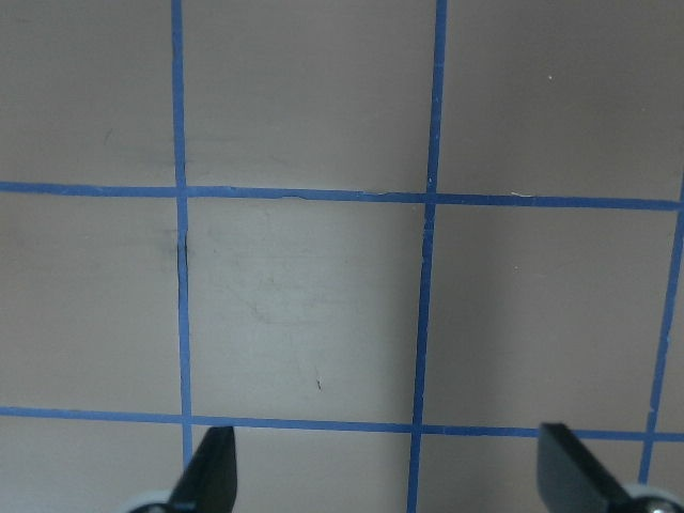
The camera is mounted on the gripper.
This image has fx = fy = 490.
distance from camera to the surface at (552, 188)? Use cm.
47.2 centimeters

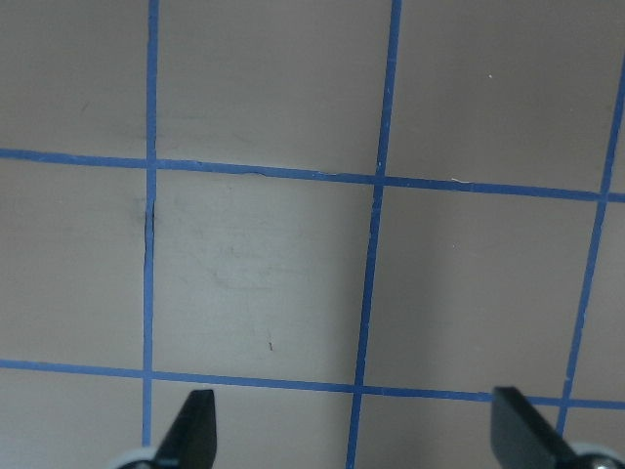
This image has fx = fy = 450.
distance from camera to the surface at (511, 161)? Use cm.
47.8 centimeters

